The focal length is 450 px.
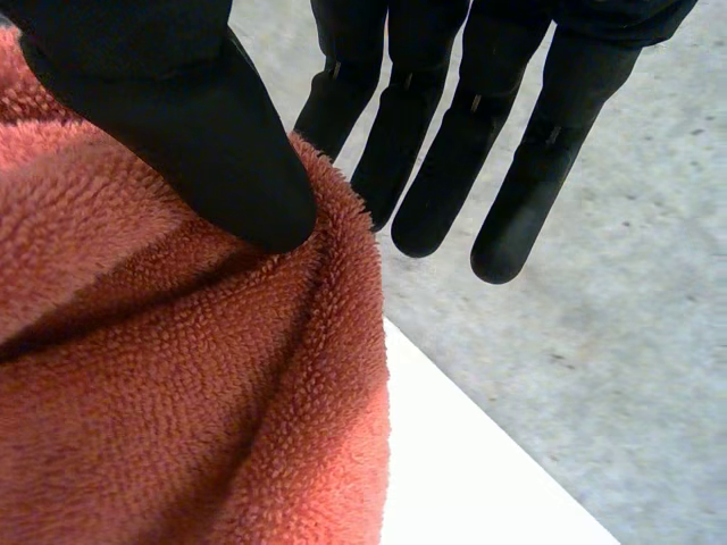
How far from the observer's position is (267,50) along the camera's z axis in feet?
1.88

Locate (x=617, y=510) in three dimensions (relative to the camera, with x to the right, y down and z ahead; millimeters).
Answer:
(293, 275, 504)

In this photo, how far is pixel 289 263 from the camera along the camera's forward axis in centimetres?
9.1

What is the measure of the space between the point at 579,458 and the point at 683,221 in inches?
11.15

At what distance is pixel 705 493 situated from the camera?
1.559 ft

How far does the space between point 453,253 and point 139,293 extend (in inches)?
18.66

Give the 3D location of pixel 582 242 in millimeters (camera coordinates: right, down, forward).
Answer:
(243, -29, 486)

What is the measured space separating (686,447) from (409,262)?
360 millimetres

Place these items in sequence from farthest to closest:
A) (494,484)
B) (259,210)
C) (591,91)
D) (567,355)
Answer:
(567,355) → (494,484) → (591,91) → (259,210)

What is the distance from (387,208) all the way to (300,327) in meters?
0.06

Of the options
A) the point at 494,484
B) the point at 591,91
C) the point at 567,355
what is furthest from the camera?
the point at 567,355

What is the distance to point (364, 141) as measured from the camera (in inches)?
21.55

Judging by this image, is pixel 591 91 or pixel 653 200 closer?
pixel 591 91

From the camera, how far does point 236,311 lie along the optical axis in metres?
0.09

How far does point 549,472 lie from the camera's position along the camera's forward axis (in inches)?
20.57

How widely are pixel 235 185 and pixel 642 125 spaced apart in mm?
515

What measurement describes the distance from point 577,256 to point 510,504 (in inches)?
10.41

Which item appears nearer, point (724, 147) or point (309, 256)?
point (309, 256)

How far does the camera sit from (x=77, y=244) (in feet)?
0.24

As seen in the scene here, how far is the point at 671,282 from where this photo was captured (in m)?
0.46

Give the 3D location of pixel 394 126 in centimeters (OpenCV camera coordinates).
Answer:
(1.1, -4.3, 13.5)

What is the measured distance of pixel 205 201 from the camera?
7.0 cm

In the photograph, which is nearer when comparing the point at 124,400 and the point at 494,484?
the point at 124,400
